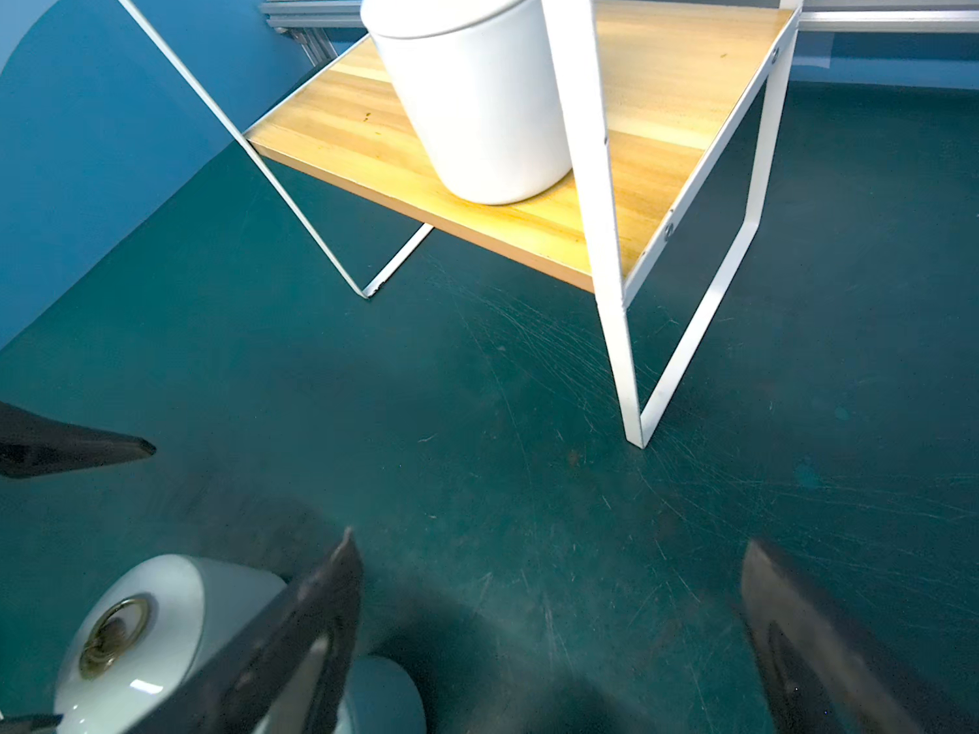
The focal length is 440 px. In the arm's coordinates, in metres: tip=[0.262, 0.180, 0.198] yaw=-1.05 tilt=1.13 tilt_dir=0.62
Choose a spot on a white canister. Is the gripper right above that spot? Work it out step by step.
White canister: at (453, 9)
Where the gripper would land: (611, 644)
Gap right in the image ≈ -0.021 m
Gap up in the image ≈ 0.147 m
Image right, in the arm's axes = (cos(yaw), sin(yaw)) = (cos(-1.05), sin(-1.05)) = (0.498, -0.867)
Image up, in the arm's axes = (-sin(yaw), cos(yaw)) = (0.867, 0.498)
Move = gap right * image right + gap up * image up = -0.021 * (0.498, -0.867) + 0.147 * (0.867, 0.498) = (0.117, 0.091) m
New position = tip + move = (0.262, 0.180) + (0.117, 0.091) = (0.379, 0.271) m
Length of the move = sqrt(0.117^2 + 0.091^2) = 0.148 m
Lined up (within 0.02 m)? 0.148 >= 0.02, so no
